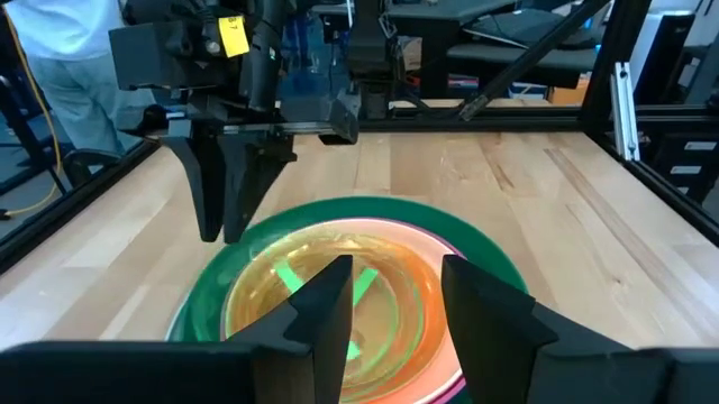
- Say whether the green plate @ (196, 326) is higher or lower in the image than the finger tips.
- lower
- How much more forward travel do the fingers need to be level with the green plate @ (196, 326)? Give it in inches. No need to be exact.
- 4in
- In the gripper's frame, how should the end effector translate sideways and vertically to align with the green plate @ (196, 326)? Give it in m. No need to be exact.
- left: 0.12m; down: 0.11m
